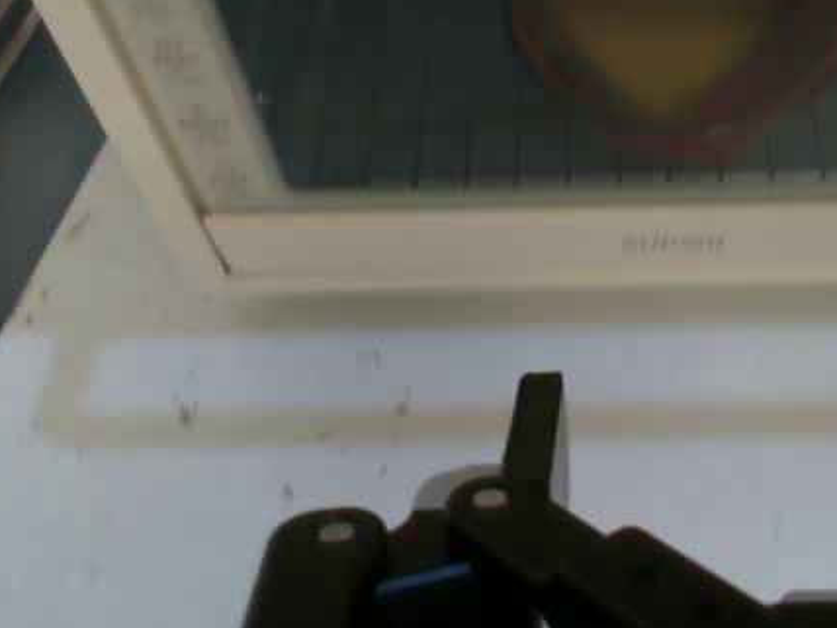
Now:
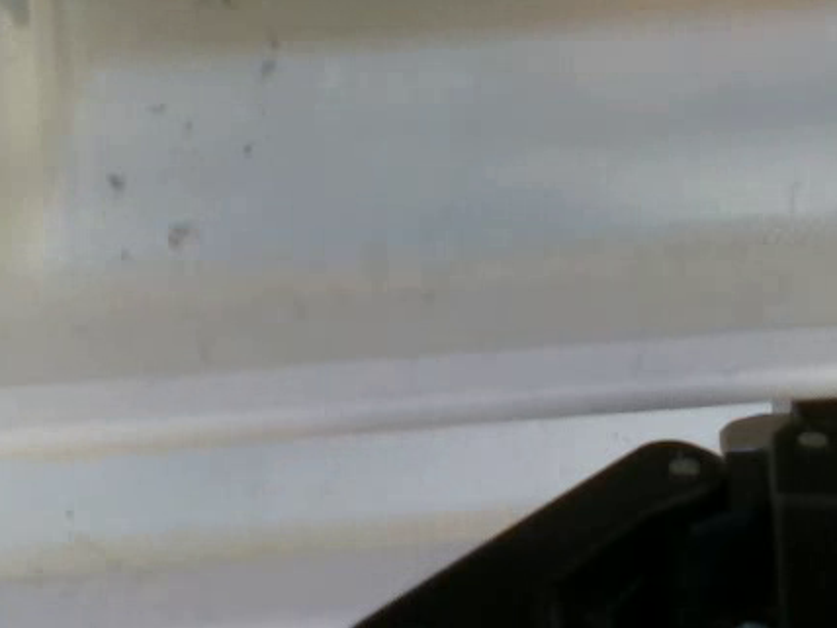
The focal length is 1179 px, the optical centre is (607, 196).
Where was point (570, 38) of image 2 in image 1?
[621, 392]
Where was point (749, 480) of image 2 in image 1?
on the gripper
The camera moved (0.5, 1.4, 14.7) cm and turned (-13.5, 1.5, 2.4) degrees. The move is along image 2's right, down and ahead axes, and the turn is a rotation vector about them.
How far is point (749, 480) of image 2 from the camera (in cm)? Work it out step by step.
Same point in image 1: it moves with the camera, so can't triangulate
Depth by eye ≈ 13.6 cm
